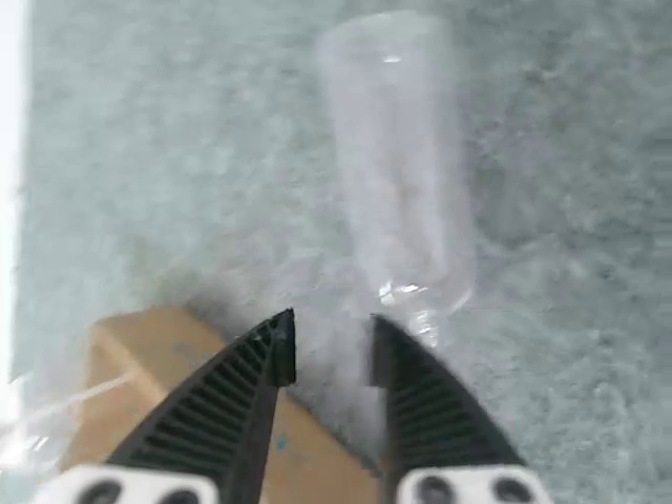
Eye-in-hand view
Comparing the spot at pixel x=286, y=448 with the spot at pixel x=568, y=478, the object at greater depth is the spot at pixel x=286, y=448.
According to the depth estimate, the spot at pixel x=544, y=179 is 159 mm from the camera.
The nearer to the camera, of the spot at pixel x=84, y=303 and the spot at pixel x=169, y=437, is the spot at pixel x=169, y=437.
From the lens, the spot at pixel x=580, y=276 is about 156 mm away.
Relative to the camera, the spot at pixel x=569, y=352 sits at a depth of 160 mm.
